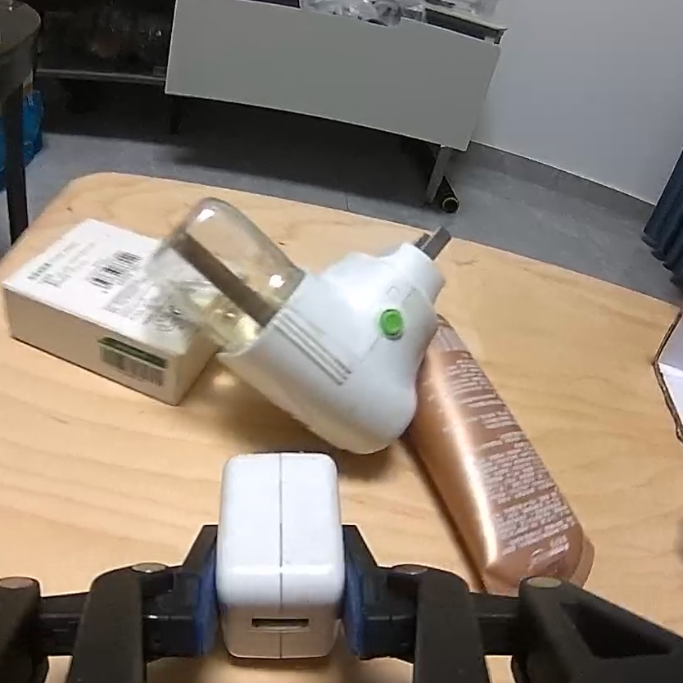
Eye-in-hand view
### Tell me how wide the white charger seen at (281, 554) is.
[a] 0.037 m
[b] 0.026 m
[b] 0.026 m

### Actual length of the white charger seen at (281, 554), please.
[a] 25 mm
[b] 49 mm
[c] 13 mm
[b] 49 mm

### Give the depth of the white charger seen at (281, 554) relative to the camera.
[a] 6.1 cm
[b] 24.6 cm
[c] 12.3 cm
[c] 12.3 cm

